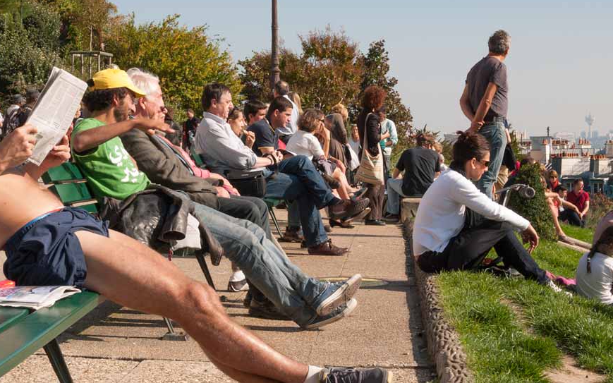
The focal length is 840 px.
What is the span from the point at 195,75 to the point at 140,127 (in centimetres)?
3215

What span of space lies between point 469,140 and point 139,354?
3.19m

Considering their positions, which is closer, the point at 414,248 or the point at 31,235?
the point at 31,235

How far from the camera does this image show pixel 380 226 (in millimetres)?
11401

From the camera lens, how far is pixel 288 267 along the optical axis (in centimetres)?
475

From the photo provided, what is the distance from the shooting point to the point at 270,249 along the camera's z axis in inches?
188

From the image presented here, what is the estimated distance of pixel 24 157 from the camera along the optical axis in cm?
312

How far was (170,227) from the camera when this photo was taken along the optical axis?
4538 millimetres

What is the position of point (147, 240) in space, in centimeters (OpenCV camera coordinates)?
(-85, 26, 456)

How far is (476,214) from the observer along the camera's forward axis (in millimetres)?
6620

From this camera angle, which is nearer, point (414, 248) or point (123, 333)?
point (123, 333)

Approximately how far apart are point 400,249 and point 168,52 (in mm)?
29070

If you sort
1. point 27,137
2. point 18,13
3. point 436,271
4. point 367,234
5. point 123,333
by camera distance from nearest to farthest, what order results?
1. point 27,137
2. point 123,333
3. point 436,271
4. point 367,234
5. point 18,13

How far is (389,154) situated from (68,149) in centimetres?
979

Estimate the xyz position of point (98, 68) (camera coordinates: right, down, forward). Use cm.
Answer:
(-863, -512, 3483)

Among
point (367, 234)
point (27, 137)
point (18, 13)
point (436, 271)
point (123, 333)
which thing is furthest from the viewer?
point (18, 13)

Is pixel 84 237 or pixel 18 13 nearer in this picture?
pixel 84 237

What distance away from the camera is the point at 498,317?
16.4ft

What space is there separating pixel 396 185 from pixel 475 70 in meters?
2.97

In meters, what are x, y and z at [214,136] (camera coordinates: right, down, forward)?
(-0.80, -0.48, 7.32)

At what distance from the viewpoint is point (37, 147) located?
11.4 ft

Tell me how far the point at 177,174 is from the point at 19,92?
84.2 ft

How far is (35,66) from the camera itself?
3090 cm
